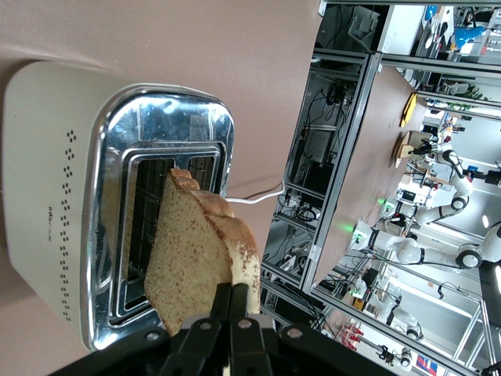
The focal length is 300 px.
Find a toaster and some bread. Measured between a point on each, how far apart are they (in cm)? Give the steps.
Toaster: at (95, 139), depth ~ 19.8 cm
Bread: at (204, 247), depth ~ 17.7 cm
Gap in the image plane ~ 10.1 cm
Depth gap = 19.8 - 17.7 = 2.1 cm
Distance = sqrt(gap in the image plane**2 + depth gap**2) = sqrt(10.1**2 + 2.1**2) = 10.3 cm
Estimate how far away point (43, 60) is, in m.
0.307
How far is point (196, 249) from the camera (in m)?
0.185
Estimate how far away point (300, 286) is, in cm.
158.6
